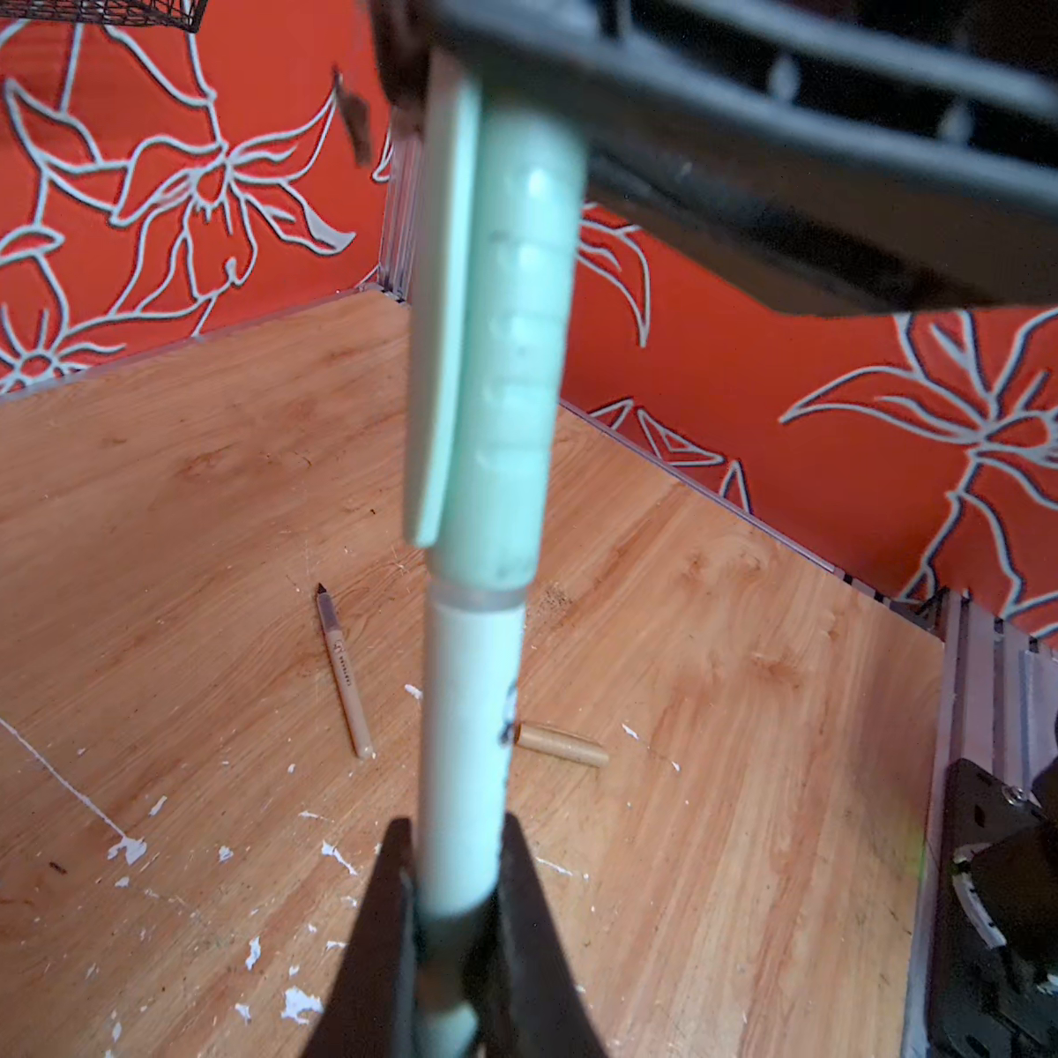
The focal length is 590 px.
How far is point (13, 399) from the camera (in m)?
0.50
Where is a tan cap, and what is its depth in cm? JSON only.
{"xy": [560, 743], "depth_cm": 37.1}
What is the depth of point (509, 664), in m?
0.07
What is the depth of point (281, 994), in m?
0.27
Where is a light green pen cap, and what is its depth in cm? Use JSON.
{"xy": [504, 367], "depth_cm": 5.8}
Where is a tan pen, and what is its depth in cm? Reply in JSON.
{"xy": [344, 677], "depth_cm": 37.4}
